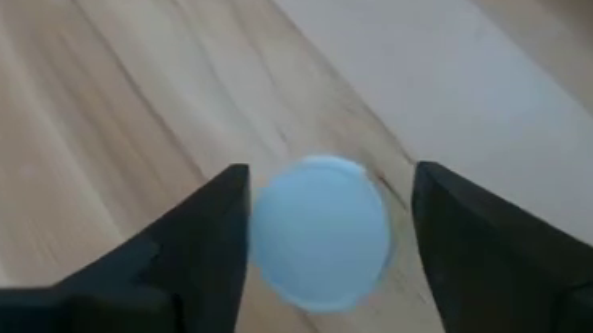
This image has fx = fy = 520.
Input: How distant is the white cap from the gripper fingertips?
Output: 19 millimeters.
